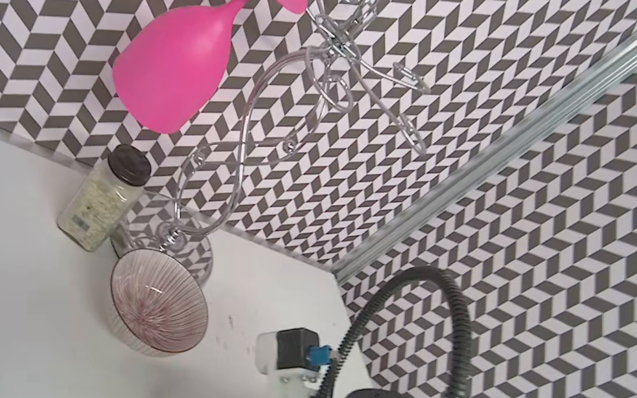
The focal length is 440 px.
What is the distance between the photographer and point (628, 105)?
733mm

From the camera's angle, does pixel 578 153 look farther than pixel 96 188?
Yes

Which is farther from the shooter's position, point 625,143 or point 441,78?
point 625,143

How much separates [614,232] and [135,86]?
0.66 metres

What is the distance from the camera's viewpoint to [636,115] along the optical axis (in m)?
0.72

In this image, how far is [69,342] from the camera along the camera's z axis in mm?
380

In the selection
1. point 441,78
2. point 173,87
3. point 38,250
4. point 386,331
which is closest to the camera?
point 173,87

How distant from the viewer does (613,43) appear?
73.8 centimetres

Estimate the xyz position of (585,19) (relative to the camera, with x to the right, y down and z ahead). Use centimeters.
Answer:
(36.0, -22.7, 68.6)

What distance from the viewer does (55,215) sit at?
456 millimetres

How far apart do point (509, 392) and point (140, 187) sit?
0.60 metres

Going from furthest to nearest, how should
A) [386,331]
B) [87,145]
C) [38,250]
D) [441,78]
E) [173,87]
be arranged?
[386,331] > [441,78] > [87,145] > [38,250] > [173,87]

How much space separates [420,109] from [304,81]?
7.79 inches

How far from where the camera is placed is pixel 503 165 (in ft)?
2.66

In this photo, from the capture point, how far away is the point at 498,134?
31.75 inches

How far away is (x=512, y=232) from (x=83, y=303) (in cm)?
66.0

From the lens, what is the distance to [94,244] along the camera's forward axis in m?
0.45

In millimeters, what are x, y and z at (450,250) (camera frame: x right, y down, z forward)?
(234, 93, 823)

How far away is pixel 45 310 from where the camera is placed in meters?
0.38

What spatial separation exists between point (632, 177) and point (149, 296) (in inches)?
26.90

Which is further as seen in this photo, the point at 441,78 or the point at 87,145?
the point at 441,78

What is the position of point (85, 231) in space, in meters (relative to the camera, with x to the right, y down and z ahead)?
(-0.253, 0.036, 0.443)

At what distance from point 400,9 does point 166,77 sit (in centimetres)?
31.7
